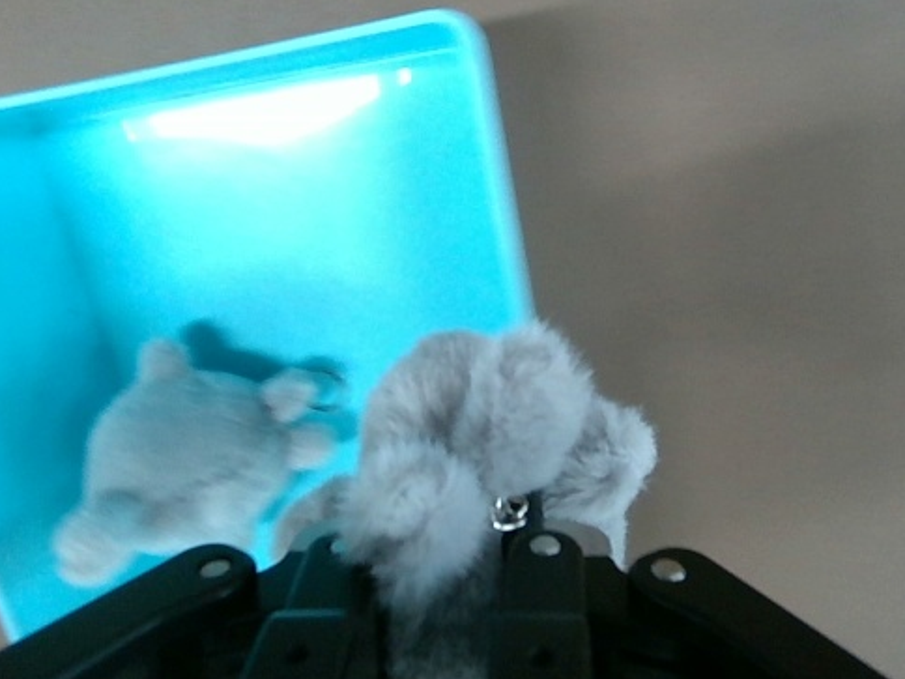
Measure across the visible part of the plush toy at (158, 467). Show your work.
True span ~ 8.7 cm
Edges: (87, 442), (267, 506)
Span in pixels = sqrt((267 - 87)**2 + (506 - 442)**2) = 191 px
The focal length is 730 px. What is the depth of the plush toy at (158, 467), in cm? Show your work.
Depth = focal length * true span / span in pixels = 730 * 8.7 / 191 = 33.3 cm
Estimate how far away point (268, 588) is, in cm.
11.6
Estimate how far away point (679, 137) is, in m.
0.34
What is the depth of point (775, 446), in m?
0.38
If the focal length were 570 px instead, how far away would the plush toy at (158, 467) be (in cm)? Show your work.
Depth = focal length * true span / span in pixels = 570 * 8.7 / 191 = 26.0 cm
